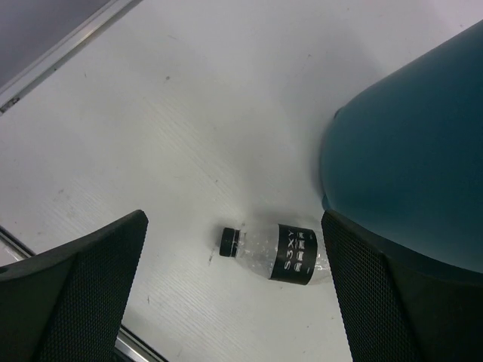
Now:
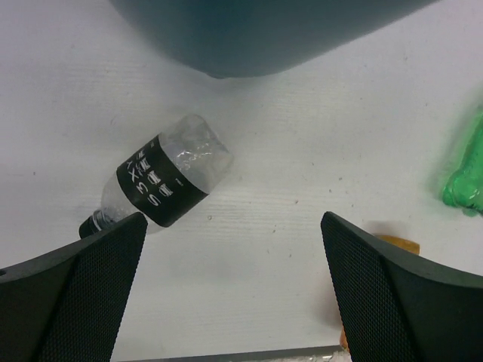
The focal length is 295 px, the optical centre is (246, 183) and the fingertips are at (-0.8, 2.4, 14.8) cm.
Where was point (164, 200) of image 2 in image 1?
[290, 270]
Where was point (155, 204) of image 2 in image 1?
[285, 267]
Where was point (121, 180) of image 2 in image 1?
[281, 237]
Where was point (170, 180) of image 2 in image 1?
[305, 265]
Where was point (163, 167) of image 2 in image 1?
[309, 255]
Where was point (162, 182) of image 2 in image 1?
[301, 262]
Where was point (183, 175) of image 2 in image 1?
[313, 270]
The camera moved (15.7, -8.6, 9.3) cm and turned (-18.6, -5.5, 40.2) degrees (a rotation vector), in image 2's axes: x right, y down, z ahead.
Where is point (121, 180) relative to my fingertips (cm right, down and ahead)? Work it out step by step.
Same point in image 1: (281, 237)
Lens distortion: small
Corrected for the turn = (281, 237) rotated by (18.6, 5.5, -40.2) degrees = (303, 102)
Parallax in x = 303 - 121 = 182 px
Pixels from centre = 303 - 246 = 57 px
Depth = (focal length * move right - pixels from centre * move ahead) / parallax = (295 * 15.7 - 57 * 9.3) / 182 = (4631.5 - 530.1) / 182 = 4101.4 / 182 = 22.5 cm
Right of the camera = (x - centre x) * depth / focal length = (121 - 246) * 22.5 / 295 = -9.5 cm
Down from the camera = (y - centre y) * depth / focal length = (180 - 183) * 22.5 / 295 = -0.2 cm
From the fingertips = (right, down, depth) - fingertips = (-9.5, -0.2, 22.5) - (-0.8, 2.4, 14.8) = (-8.7, -2.6, 7.7) cm
Between the fingers? no
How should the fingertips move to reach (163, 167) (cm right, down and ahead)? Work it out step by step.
Same point in image 1: (309, 255)
Lens distortion: small
Corrected for the turn = (309, 255) rotated by (18.6, 5.5, -40.2) degrees = (337, 97)
Parallax in x = 337 - 163 = 174 px
Pixels from centre = 337 - 246 = 91 px
Depth = (focal length * move right - pixels from centre * move ahead) / parallax = (295 * 15.7 - 91 * 9.3) / 174 = (4631.5 - 846.3) / 174 = 3785.2 / 174 = 21.8 cm
Right of the camera = (x - centre x) * depth / focal length = (163 - 246) * 21.8 / 295 = -6.1 cm
Down from the camera = (y - centre y) * depth / focal length = (167 - 183) * 21.8 / 295 = -1.2 cm
From the fingertips = (right, down, depth) - fingertips = (-6.1, -1.2, 21.8) - (-0.8, 2.4, 14.8) = (-5.3, -3.6, 7.0) cm
Between the fingers? no
